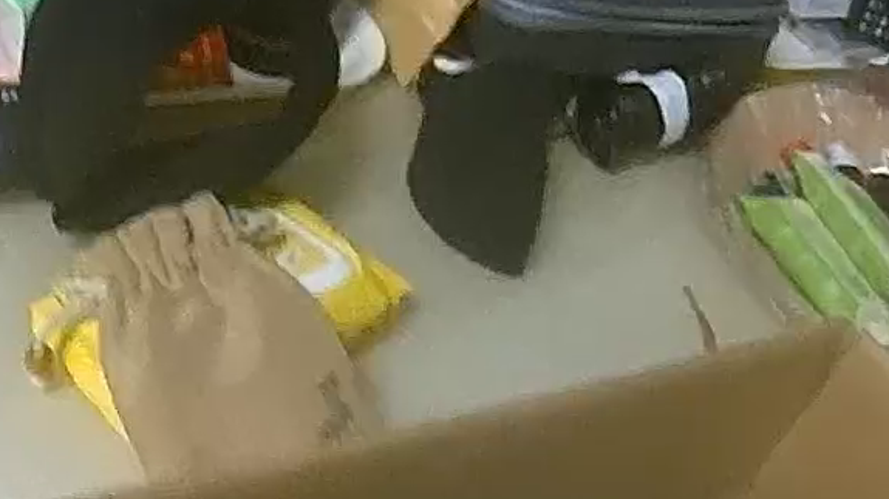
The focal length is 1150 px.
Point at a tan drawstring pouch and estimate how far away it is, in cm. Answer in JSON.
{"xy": [226, 329], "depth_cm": 43.3}
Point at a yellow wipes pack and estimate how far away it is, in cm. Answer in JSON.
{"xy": [319, 254], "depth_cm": 47.8}
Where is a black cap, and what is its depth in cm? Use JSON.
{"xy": [163, 82], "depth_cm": 47.5}
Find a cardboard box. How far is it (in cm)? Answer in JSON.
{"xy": [473, 484], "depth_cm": 27.3}
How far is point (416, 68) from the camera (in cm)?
64.3
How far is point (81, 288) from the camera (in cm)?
43.7
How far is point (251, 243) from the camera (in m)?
0.464
